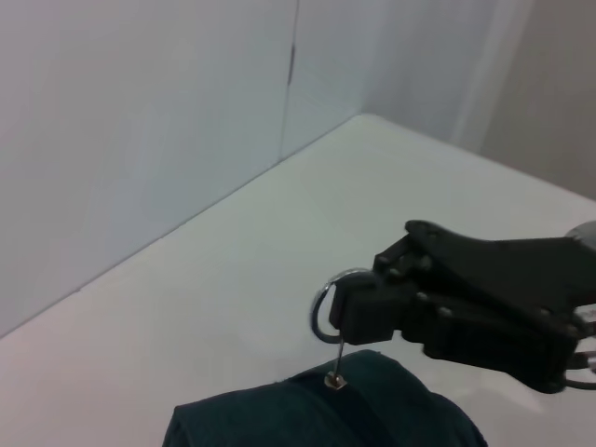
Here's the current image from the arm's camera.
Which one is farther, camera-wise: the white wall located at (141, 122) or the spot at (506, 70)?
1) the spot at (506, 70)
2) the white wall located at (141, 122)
1)
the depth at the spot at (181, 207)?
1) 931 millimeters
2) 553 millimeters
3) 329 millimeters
2)
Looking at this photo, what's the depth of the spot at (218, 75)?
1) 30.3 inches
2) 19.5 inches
2)
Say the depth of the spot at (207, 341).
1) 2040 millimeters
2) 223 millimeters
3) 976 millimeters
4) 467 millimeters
4)
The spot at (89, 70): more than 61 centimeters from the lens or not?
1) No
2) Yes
1)
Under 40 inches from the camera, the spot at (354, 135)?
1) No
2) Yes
2)
